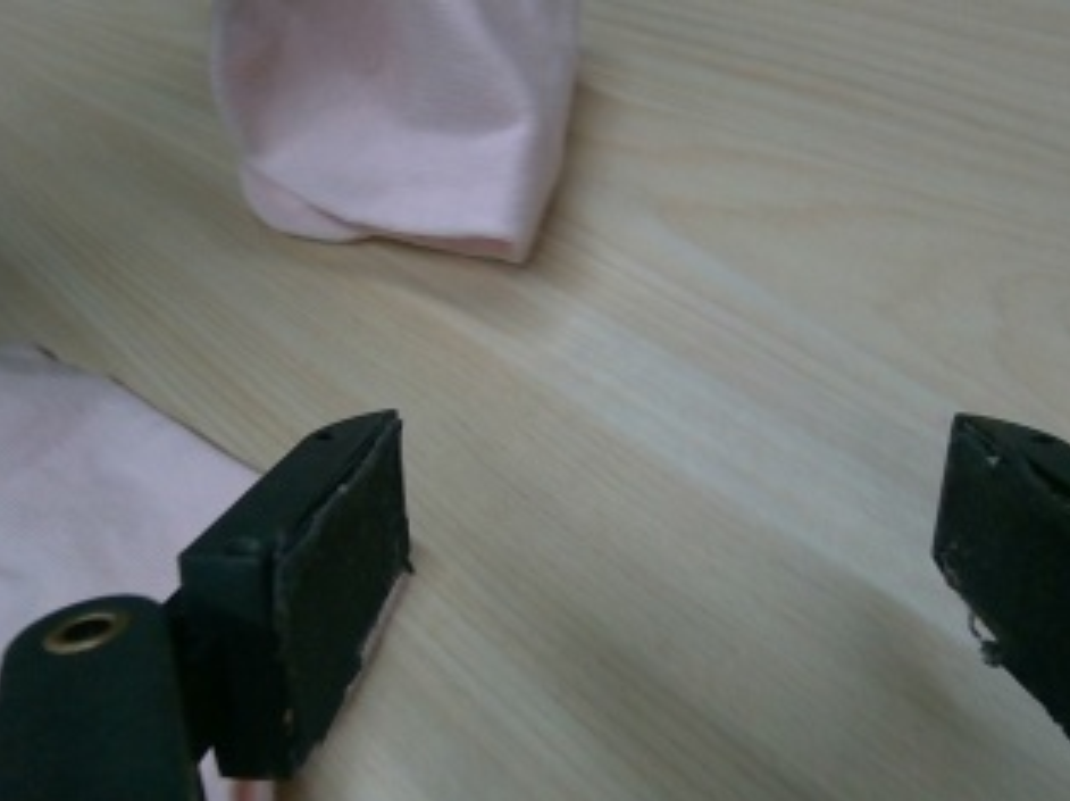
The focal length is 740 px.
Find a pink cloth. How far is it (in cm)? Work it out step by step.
Pixel: (393, 100)
Endpoints: (233, 131), (563, 131)
Size in the image = 563 - 233 = 330 px
True size ≈ 8.3 cm
Distance = focal length × true size / size in the image = 740 × 8.3 / 330 = 18.6 cm
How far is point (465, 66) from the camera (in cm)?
17.7
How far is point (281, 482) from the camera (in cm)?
7.5
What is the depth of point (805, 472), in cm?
13.4
